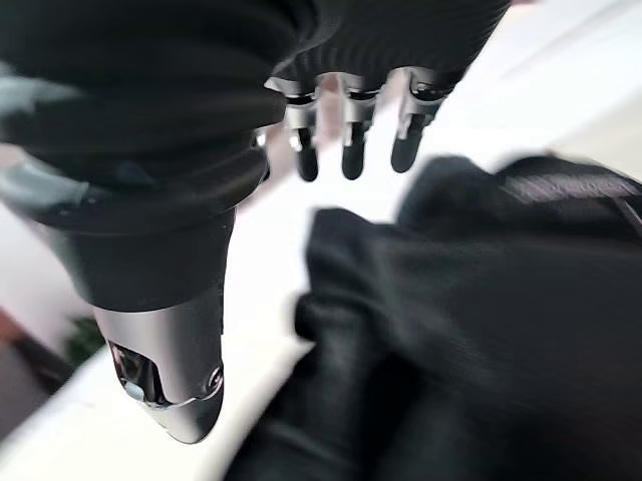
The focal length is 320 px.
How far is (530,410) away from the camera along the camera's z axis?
0.119 metres

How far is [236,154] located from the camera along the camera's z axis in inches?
2.36

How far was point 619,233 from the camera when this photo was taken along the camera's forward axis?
14.6 cm

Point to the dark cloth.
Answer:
(483, 332)

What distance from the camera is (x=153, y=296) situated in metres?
0.065

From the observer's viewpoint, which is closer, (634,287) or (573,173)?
(634,287)

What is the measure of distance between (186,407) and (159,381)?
0.012m

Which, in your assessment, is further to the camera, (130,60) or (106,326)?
(106,326)

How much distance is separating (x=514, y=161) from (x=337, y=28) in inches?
7.46

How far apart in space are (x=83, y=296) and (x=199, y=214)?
0.030m

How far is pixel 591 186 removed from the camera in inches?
6.51

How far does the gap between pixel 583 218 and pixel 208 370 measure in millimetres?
186

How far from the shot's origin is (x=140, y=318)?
6.7 cm

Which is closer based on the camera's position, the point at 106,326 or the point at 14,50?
the point at 14,50

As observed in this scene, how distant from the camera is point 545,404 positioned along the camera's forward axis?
4.63 inches

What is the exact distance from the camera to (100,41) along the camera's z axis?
3.8 cm

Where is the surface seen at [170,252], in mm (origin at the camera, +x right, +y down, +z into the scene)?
(-26, -1, 61)

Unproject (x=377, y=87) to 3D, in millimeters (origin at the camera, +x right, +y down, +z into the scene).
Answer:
(31, -72, 135)
